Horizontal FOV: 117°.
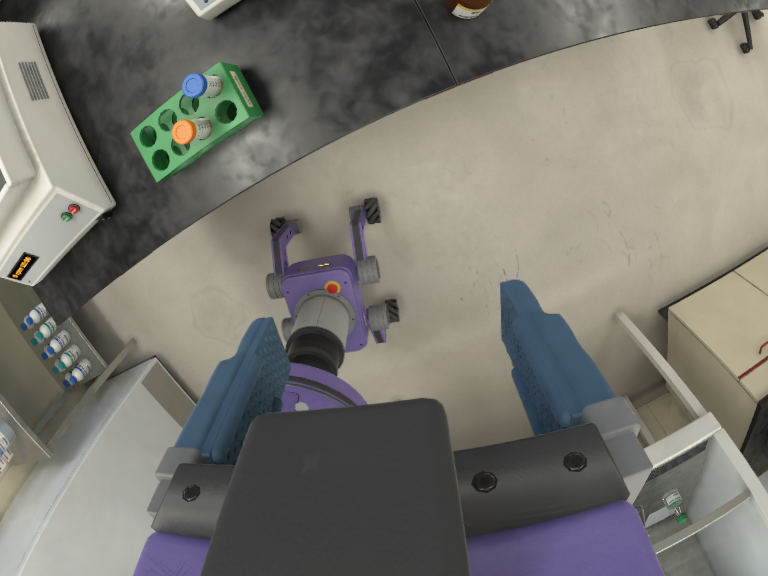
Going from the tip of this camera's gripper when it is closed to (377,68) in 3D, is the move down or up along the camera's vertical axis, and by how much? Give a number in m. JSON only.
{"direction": "up", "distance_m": 0.319}

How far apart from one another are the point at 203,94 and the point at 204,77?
0.076 ft

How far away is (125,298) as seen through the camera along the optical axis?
5.350ft

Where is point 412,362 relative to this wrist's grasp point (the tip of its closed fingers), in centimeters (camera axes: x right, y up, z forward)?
(13.3, -33.6, 160.0)

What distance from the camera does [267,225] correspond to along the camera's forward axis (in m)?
1.458

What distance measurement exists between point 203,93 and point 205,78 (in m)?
0.019

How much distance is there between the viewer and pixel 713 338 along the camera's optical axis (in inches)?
47.05

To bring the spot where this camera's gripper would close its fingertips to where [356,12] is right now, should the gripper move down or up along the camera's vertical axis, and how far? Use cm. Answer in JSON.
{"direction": "up", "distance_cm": 39.5}

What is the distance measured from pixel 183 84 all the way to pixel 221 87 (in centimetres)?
6.2

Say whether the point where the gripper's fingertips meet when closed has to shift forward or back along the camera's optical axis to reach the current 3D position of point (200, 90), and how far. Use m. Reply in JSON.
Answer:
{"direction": "forward", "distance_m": 0.207}

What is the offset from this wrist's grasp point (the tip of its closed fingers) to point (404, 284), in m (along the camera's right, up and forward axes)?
(0.084, 0.031, 1.413)

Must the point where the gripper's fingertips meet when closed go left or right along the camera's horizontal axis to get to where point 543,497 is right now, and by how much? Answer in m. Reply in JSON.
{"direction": "right", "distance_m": 0.026}

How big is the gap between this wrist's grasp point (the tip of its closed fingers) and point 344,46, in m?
0.455

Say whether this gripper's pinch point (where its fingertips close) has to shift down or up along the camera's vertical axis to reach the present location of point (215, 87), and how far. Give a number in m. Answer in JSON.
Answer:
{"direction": "up", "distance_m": 0.270}

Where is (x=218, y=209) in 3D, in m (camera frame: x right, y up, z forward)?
(-0.681, 0.323, 1.426)

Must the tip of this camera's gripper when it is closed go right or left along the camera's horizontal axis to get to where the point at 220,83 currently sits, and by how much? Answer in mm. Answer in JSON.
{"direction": "left", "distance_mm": 214}

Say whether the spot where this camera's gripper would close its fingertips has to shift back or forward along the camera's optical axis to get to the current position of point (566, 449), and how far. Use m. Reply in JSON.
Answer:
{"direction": "back", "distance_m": 0.095}

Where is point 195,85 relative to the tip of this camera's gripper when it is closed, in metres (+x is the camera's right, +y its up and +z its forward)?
(-0.225, 0.256, 0.204)

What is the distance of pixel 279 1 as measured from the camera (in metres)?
0.409

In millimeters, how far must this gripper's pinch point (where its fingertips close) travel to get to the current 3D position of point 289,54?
470
